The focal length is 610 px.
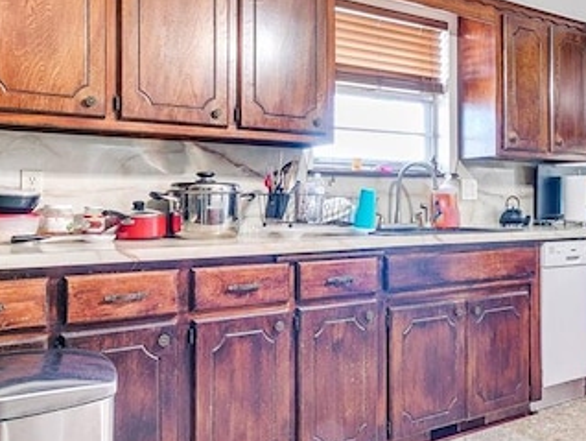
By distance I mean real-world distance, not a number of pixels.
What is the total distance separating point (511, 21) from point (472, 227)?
125 centimetres

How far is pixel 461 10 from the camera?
10.6ft

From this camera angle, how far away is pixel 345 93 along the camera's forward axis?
10.7ft

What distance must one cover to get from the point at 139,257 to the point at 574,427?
2126 millimetres

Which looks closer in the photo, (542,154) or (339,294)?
(339,294)

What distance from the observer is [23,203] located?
2.29 m

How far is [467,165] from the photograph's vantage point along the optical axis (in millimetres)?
3594

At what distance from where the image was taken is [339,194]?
319 cm

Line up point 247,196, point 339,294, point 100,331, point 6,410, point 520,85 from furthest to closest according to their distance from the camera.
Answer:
point 520,85 > point 247,196 > point 339,294 > point 100,331 > point 6,410

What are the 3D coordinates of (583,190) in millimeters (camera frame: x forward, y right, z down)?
(3577, 1824, -182)

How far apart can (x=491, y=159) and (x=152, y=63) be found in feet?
6.75

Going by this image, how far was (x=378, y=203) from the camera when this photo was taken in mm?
3301

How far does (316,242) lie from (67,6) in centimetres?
123

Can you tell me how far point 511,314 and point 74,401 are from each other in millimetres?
1999

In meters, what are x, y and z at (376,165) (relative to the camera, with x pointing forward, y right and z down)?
(3.30, 0.47, -0.31)

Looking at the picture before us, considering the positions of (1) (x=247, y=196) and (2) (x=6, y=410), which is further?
(1) (x=247, y=196)

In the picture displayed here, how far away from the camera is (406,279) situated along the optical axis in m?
2.54

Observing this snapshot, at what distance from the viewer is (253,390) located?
7.36 feet

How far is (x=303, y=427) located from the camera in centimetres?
235

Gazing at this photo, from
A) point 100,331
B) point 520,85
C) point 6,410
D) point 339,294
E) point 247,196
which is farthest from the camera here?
point 520,85

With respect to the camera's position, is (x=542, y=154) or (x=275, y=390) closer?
(x=275, y=390)

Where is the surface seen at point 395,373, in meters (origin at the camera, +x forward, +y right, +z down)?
(2.53, 0.44, 0.63)

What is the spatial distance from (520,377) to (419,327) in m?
0.71
